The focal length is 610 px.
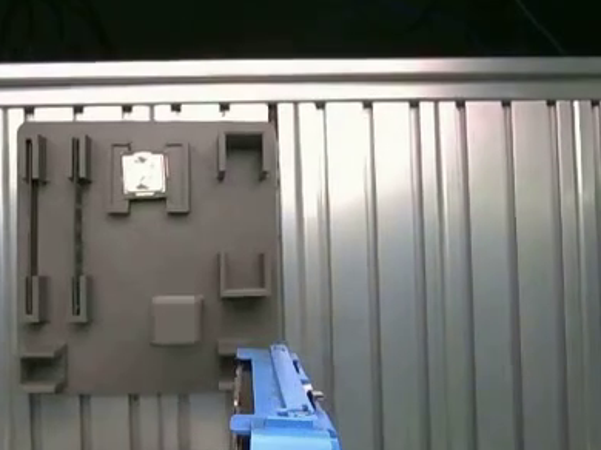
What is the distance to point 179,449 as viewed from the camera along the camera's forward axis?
47.8 cm

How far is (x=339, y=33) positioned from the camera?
1379 millimetres

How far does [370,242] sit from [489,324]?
122 mm

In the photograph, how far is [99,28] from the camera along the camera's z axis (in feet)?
4.288

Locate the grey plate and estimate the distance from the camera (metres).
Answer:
(153,259), 0.477 metres

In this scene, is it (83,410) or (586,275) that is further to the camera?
(586,275)

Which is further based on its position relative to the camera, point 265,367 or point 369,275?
point 369,275

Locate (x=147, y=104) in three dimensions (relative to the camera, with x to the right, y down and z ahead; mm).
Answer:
(-126, -99, 494)

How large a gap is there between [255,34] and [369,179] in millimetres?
929

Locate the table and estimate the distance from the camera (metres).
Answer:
(490,273), 0.526 metres

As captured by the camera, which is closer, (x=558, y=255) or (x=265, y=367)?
(x=265, y=367)

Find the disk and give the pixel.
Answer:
[278, 412]

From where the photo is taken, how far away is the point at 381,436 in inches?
19.84

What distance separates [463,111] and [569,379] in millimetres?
244

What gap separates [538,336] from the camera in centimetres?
52.9

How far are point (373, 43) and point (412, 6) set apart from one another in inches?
4.79

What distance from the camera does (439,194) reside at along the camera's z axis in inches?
20.68

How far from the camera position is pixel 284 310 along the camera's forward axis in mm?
500

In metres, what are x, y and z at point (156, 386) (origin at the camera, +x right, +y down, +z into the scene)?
(-0.115, 0.129, 0.473)

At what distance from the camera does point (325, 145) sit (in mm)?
513
